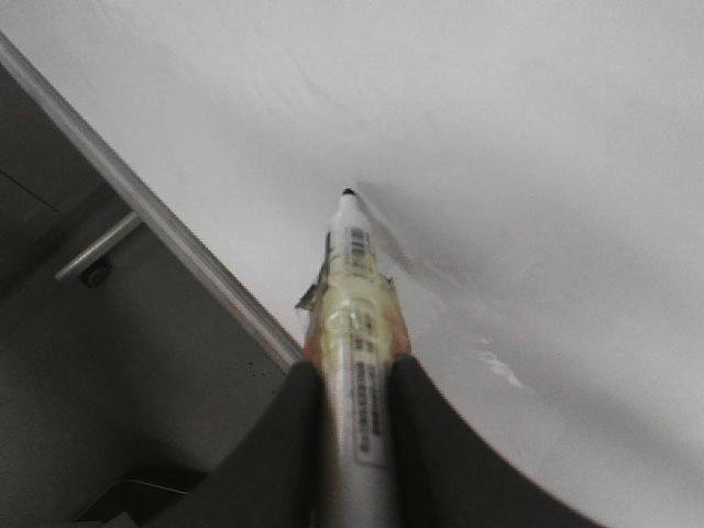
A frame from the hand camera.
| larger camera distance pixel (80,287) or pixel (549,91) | pixel (80,287) |
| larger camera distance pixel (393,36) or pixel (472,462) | pixel (393,36) |
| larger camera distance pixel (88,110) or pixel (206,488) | pixel (88,110) |
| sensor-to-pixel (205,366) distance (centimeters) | 111 |
